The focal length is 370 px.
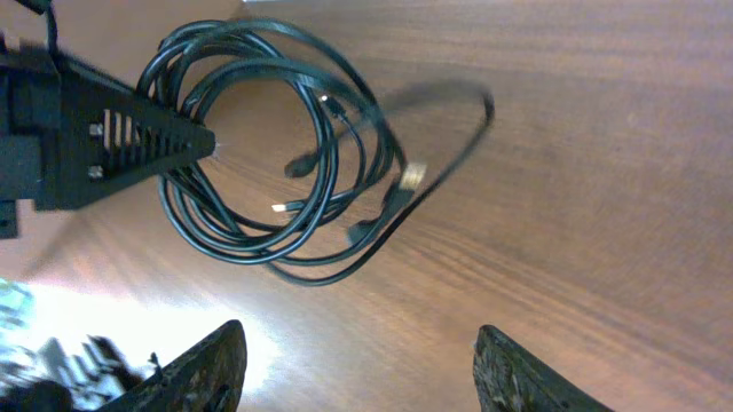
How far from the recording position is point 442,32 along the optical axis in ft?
1.843

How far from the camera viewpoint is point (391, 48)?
0.598 metres

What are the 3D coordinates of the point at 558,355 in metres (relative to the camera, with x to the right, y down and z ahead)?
(0.163, 0.126, 0.309)

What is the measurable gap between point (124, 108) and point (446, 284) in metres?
0.311

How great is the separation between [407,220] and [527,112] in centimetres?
18.8

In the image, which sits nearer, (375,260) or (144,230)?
(375,260)

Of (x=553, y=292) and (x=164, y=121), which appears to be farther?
(x=553, y=292)

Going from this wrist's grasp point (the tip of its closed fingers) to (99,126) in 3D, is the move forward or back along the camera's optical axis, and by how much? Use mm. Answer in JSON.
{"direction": "forward", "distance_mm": 76}

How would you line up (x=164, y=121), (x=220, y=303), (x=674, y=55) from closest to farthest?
1. (x=164, y=121)
2. (x=674, y=55)
3. (x=220, y=303)

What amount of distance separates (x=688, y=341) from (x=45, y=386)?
1.923 ft

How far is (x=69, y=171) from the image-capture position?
165mm

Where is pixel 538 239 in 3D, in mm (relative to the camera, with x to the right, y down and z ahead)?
(170, 33, 360)

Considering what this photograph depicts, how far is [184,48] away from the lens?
0.192 m

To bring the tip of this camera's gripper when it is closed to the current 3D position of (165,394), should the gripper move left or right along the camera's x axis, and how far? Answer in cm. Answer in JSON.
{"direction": "left", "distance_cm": 3.1}

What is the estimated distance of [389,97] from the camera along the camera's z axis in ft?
1.792

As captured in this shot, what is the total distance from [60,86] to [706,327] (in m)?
0.421

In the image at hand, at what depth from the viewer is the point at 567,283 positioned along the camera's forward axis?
33.2 cm

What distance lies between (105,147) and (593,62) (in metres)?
0.481

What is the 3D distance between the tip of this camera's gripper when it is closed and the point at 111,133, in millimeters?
164

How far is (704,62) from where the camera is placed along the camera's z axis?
14.55 inches

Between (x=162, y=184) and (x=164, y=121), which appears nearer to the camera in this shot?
(x=164, y=121)

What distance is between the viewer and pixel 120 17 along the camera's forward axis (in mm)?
760

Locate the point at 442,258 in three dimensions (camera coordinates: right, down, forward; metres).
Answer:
(0.084, 0.055, 0.394)

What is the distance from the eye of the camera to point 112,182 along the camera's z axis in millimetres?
184

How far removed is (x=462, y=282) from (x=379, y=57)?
395mm

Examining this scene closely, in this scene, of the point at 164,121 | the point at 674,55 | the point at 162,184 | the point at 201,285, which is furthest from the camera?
the point at 201,285

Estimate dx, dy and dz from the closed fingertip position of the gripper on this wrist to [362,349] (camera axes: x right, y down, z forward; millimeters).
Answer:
(-1, 115, 291)
